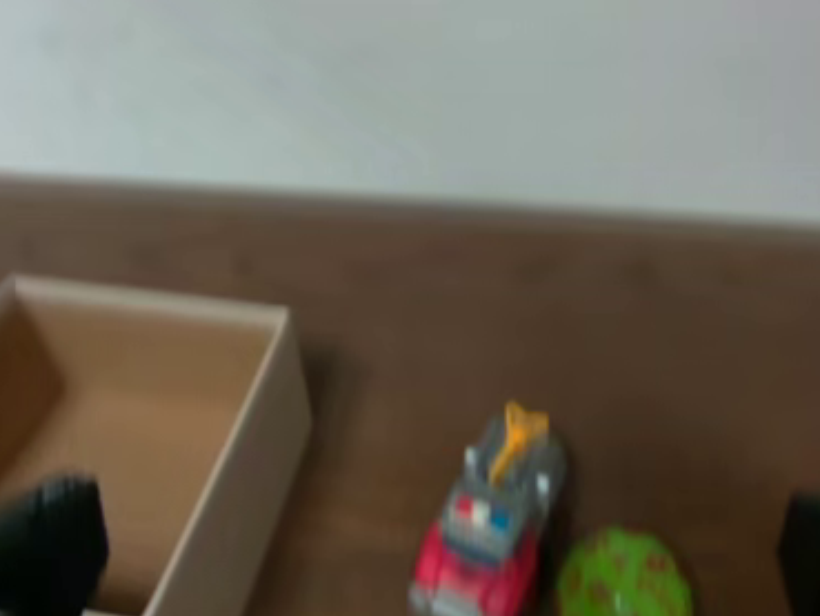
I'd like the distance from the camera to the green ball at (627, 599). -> 0.32 metres.
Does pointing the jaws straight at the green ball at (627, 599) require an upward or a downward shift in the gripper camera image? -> Down.
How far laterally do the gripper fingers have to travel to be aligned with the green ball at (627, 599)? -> Right 0.09 metres.
